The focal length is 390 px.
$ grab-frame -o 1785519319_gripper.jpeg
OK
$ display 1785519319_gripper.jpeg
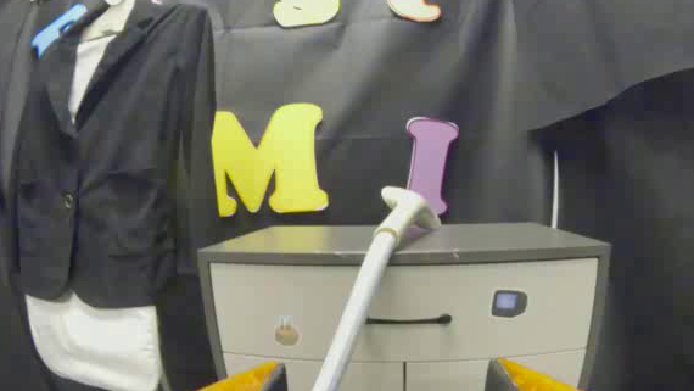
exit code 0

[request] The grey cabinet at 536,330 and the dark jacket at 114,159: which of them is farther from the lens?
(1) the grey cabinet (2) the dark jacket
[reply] 2
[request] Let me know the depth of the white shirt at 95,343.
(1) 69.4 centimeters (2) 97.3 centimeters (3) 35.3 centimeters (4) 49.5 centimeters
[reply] 4
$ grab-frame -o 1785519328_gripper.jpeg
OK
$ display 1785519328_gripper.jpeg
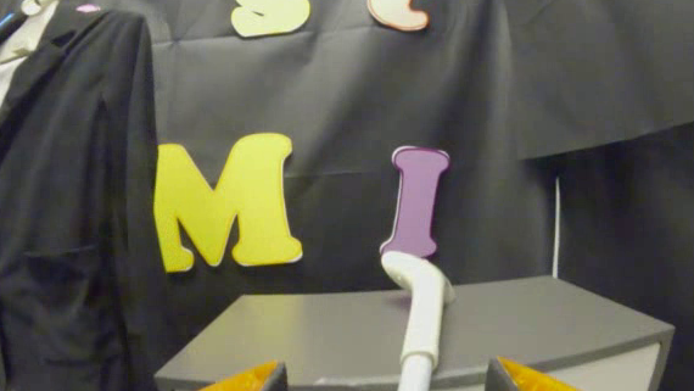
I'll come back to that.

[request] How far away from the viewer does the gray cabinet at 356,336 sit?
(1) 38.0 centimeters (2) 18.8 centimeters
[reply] 1
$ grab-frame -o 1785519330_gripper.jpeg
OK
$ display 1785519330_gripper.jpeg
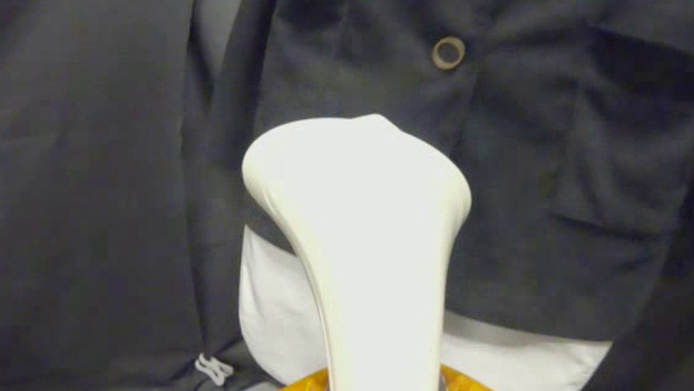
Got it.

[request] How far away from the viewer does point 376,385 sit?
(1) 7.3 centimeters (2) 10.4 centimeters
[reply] 2
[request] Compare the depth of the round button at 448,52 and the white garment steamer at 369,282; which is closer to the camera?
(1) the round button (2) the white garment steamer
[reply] 2
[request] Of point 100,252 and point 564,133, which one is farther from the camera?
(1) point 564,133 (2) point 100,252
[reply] 2
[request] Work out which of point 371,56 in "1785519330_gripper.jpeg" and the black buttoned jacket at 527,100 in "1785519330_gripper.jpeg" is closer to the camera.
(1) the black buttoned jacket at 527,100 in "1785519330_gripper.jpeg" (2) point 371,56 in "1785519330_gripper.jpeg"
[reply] 1
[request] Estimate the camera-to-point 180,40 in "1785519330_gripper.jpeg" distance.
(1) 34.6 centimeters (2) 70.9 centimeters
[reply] 2
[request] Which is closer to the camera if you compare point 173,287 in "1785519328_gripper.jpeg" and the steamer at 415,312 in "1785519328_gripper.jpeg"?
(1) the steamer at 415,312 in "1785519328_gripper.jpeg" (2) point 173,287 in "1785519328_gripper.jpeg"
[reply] 1
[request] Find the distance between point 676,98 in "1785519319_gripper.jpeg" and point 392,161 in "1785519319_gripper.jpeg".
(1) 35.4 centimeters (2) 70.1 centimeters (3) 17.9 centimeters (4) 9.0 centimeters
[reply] 2
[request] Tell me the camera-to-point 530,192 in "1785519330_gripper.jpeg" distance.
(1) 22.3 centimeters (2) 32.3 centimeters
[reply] 1
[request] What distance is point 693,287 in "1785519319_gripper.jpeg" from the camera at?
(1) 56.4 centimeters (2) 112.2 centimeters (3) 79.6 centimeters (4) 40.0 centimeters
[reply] 4
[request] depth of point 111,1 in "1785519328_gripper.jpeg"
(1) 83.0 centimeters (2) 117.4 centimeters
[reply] 1
